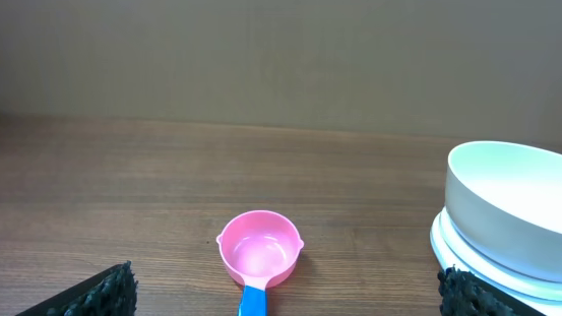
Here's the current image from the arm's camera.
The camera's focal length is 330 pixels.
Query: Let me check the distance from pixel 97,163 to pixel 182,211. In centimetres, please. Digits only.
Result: 18.0
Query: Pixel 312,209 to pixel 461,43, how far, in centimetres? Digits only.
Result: 39.5
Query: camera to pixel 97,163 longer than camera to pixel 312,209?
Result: Yes.
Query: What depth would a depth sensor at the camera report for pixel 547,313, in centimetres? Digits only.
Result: 25.2
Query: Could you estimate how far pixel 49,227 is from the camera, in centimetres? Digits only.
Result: 35.8
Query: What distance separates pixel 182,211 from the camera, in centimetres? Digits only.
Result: 39.0
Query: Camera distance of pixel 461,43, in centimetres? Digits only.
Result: 54.3
